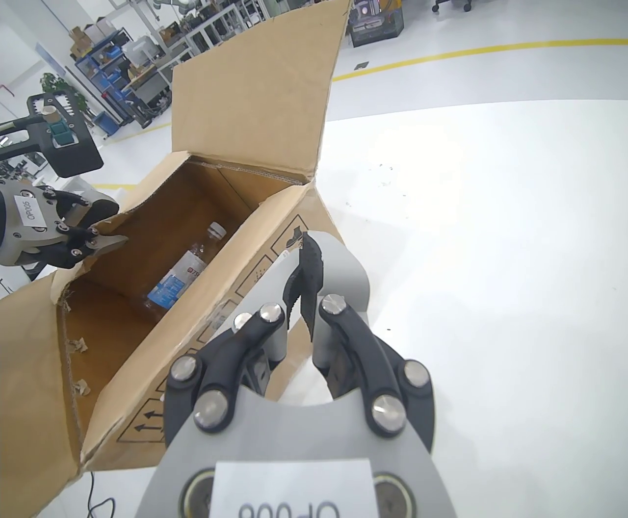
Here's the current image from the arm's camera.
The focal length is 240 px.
What's the length of the vector from the spot at pixel <399, 283> to the spot at pixel <164, 56> in metres? Reply in plain English.
Best guess: 5.65 meters.
How far is the spot at pixel <164, 56> from where the picture was taken in metres? Reply in plain English.
About 3.92 meters.
What's the depth to the spot at pixel <142, 23> in metres? Reply in plain English.
Depth: 3.86 meters.
How far into the scene is the spot at pixel <90, 58>, counting from the camera in metres? Reply in plain English.
Estimated at 3.75 meters.
Let me check the distance from the spot at pixel <142, 23> to the spot at pixel <504, 371>. Answer in metres. Reply in plain English.
Roughly 6.38 meters in a straight line.
